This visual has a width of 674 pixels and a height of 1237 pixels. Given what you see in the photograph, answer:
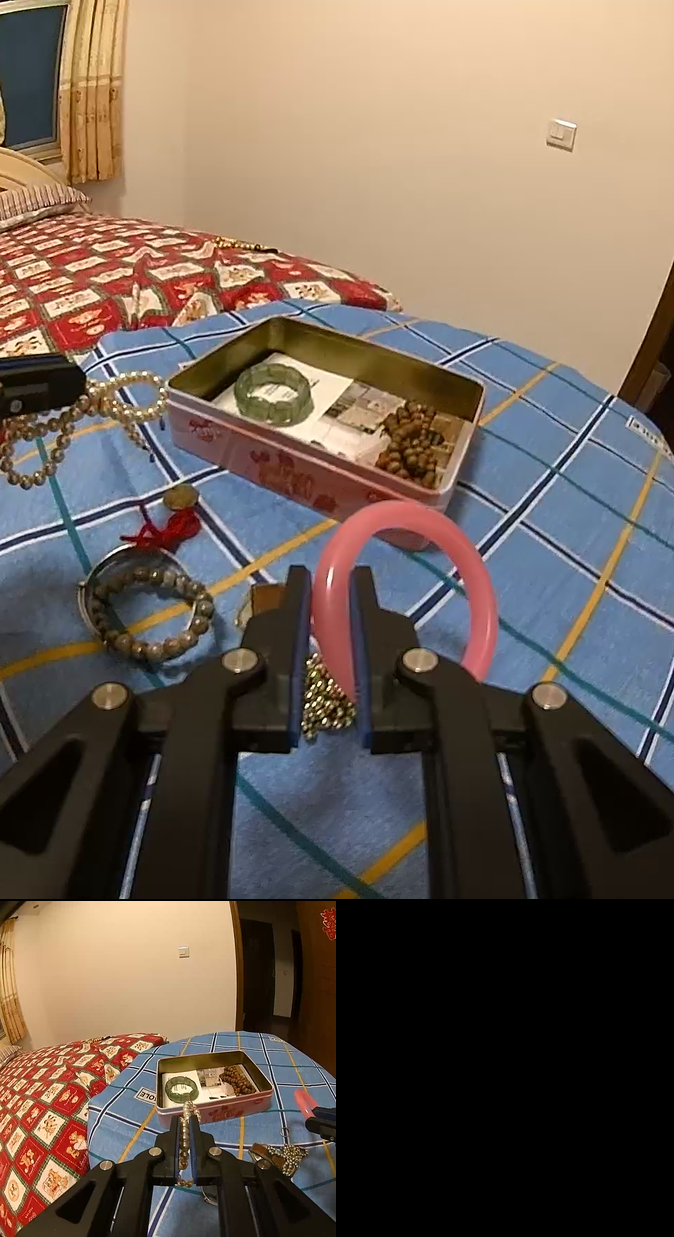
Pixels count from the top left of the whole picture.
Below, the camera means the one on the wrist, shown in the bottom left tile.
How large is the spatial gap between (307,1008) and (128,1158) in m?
1.856

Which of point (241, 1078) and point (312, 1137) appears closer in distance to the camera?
point (312, 1137)

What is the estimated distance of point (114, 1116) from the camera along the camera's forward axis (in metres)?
0.257

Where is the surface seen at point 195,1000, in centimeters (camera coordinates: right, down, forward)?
(23.2, -61.9, 131.3)

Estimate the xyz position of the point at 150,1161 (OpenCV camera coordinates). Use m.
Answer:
(-0.010, 0.047, 0.072)

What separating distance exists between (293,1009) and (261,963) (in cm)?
116.3

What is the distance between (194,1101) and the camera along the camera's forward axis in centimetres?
28.8

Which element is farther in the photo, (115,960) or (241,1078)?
(115,960)

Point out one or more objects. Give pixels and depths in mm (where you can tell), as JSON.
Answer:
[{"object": "open rectangular pink metal tin", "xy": [217, 1110], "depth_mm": 229}, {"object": "green stone bracelet", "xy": [181, 1088]}, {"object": "small metal ring", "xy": [285, 1132]}]

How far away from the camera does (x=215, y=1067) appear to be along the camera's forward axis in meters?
0.367

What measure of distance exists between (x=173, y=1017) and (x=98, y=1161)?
140.8 cm

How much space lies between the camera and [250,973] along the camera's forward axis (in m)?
2.138

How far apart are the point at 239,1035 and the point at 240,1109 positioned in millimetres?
337

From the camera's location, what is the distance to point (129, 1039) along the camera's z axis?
618 mm

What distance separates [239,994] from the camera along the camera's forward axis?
118.6cm

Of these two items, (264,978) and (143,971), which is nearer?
(143,971)

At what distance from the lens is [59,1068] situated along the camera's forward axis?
51.9cm

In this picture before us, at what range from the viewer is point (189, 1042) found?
486 millimetres
